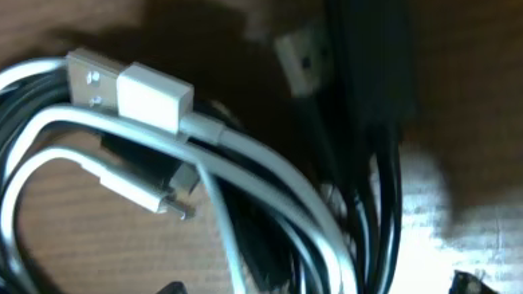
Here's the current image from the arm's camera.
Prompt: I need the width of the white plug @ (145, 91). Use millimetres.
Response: around 11 millimetres

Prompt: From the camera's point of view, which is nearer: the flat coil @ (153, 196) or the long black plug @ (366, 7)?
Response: the long black plug

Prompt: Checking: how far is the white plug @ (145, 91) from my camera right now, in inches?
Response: around 3.6 inches

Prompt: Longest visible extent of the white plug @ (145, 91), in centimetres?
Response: around 1.6 centimetres

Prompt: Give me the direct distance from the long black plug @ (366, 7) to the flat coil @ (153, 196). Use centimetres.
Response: around 6.5 centimetres

